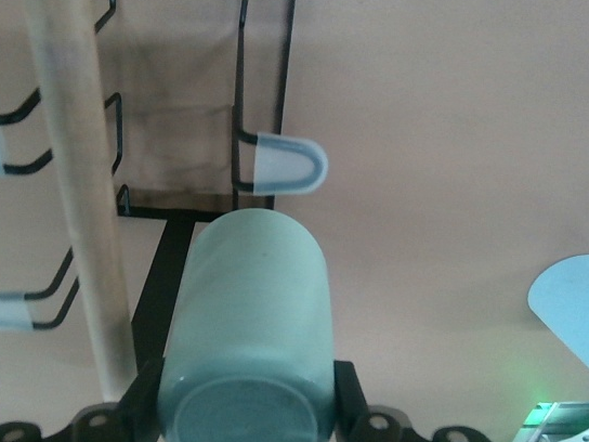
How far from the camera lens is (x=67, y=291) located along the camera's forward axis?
0.345 meters

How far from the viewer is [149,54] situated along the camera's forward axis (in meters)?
0.254

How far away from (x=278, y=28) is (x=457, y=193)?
0.178 m

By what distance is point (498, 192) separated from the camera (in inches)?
12.76

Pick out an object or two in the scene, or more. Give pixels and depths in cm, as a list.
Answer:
- rod [74,184]: 10.4 cm
- blue-tipped peg [284,161]: 13.3 cm
- pale mint green cup [245,336]: 12.1 cm

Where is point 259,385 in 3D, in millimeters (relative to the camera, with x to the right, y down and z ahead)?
(-10, 46, 117)

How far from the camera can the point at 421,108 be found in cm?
28.5

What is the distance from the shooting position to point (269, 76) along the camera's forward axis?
266 mm

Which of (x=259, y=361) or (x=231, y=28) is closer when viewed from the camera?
(x=259, y=361)

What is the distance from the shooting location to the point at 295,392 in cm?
11.8

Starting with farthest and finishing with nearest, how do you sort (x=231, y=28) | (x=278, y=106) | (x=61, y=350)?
1. (x=61, y=350)
2. (x=278, y=106)
3. (x=231, y=28)

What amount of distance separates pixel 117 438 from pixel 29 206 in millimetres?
257

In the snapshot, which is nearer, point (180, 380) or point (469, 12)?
point (180, 380)

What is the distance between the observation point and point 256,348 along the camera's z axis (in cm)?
11.8

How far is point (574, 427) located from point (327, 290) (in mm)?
514

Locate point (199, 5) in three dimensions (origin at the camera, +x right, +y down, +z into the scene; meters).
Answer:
(-0.055, -0.125, 0.242)

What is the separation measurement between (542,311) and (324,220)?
214 millimetres

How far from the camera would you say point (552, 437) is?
51.6 centimetres
